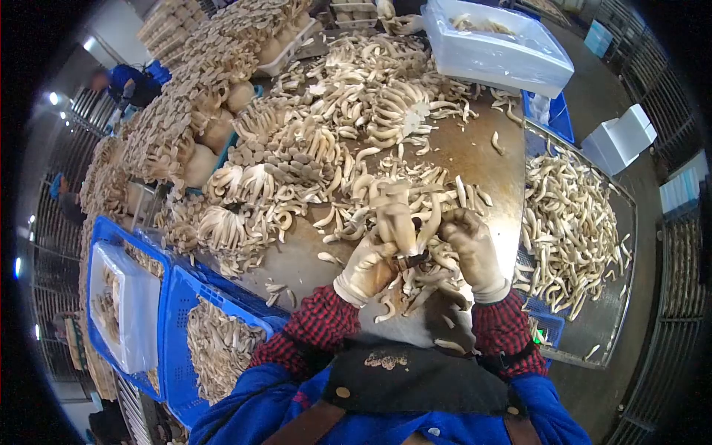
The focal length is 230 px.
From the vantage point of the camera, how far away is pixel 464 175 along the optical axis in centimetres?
53.6

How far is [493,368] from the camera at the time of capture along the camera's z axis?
0.27 meters

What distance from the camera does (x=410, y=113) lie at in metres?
0.51

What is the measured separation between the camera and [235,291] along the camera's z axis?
22.55 inches

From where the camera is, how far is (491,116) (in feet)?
1.85

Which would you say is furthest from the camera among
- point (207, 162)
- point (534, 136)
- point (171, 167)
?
point (534, 136)

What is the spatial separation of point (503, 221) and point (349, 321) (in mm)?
432

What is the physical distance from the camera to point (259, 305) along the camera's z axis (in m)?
0.56

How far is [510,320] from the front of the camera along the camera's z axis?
267mm

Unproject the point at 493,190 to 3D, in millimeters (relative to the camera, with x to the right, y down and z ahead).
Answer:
(328, -109, 512)

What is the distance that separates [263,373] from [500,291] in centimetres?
34.3

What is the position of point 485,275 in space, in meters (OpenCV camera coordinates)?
(0.166, 0.058, 0.280)

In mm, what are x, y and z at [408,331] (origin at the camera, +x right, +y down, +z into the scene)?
(96, 219, 471)

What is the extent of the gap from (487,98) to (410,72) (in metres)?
0.27

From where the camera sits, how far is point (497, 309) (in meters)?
0.28

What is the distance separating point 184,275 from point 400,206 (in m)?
0.58

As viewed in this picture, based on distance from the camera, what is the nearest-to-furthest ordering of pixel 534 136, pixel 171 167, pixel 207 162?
pixel 171 167
pixel 207 162
pixel 534 136

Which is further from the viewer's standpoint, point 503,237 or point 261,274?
point 261,274

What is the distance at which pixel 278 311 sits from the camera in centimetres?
54.9

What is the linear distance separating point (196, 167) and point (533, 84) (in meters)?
1.03

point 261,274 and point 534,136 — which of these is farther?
point 534,136

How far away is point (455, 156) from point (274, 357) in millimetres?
602

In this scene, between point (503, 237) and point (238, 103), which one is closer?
point (503, 237)
